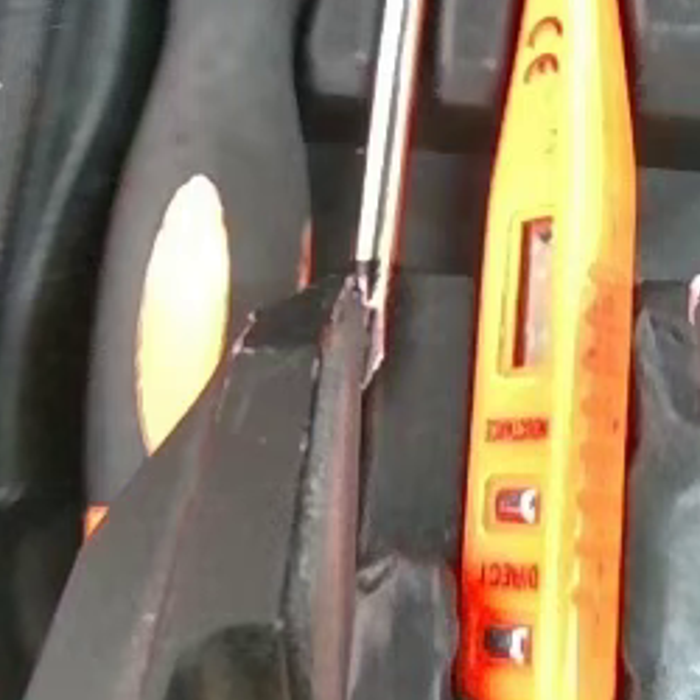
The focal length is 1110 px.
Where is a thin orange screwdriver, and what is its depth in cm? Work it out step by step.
Location: (555, 287)
Edges: (485, 240), (636, 246)
Span in the image = √((636 − 485)² + (246 − 240)²) = 151 px
Actual span ≈ 1.7 cm
Depth = focal length × actual span / span in the image = 1110 × 1.7 / 151 = 12.5 cm
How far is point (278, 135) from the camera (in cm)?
12.9
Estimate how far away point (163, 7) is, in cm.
13.6
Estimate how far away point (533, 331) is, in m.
0.121
